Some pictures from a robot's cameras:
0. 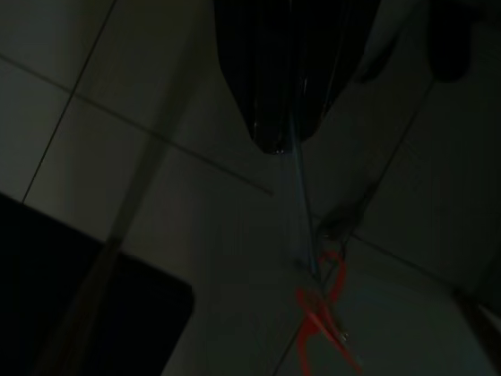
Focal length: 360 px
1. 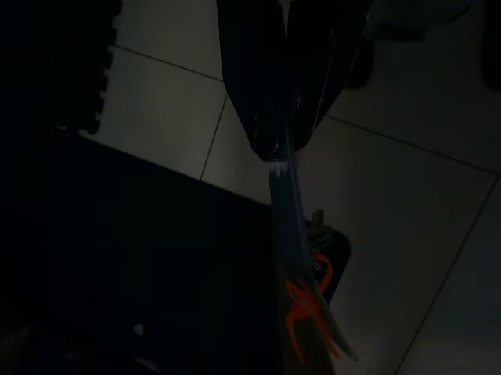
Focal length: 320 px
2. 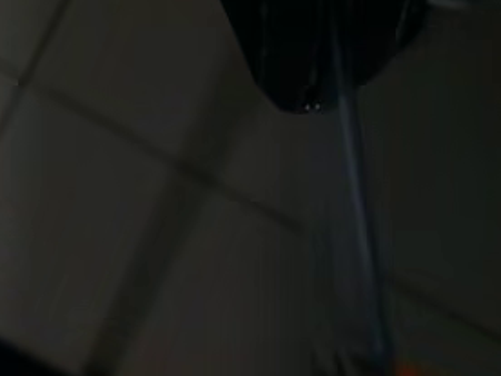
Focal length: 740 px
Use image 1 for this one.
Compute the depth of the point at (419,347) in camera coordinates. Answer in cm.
The camera is 66.0 cm from the point at (419,347).
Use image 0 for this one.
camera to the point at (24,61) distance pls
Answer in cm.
It's roughly 75.3 cm from the lens.
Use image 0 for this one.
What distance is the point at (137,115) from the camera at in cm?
It's roughly 72.8 cm from the lens.
